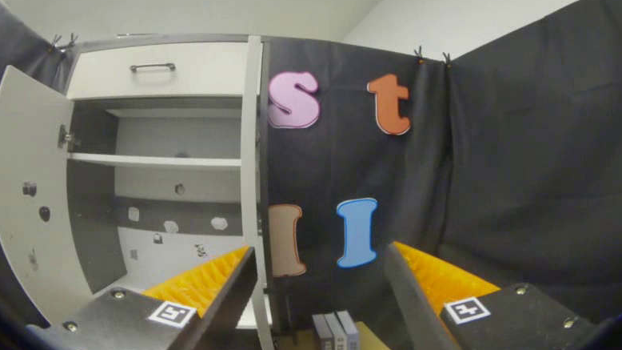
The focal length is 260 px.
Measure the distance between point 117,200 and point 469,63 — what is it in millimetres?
1519

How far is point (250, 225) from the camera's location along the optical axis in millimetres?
263

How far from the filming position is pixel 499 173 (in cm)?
76.8

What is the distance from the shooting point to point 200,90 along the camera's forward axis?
0.486 metres

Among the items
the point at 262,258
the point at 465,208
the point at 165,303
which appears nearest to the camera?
the point at 165,303

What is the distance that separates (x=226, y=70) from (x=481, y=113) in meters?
0.946

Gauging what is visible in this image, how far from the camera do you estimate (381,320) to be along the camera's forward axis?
0.973 m

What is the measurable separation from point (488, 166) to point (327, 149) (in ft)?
2.050

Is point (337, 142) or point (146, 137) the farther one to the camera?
point (337, 142)

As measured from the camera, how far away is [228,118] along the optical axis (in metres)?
0.729

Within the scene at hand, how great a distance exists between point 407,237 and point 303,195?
449 millimetres

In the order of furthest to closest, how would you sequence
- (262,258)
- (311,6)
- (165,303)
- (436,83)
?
(311,6)
(436,83)
(262,258)
(165,303)

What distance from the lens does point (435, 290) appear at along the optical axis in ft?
0.320

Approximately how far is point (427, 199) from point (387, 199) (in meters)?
0.167

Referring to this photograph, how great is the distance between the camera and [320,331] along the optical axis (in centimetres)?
60.2

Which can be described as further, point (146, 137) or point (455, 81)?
point (455, 81)

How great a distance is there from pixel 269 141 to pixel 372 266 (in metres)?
0.665

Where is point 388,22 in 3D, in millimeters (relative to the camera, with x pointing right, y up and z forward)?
(661, 1446, 1762)

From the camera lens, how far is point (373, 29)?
197.4cm

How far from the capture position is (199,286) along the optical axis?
0.348 ft

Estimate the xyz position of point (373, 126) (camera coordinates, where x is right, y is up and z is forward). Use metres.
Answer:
(0.236, 0.201, 0.930)

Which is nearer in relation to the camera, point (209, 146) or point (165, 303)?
point (165, 303)

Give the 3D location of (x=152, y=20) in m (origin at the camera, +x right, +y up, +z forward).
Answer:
(-1.703, 1.734, 1.844)
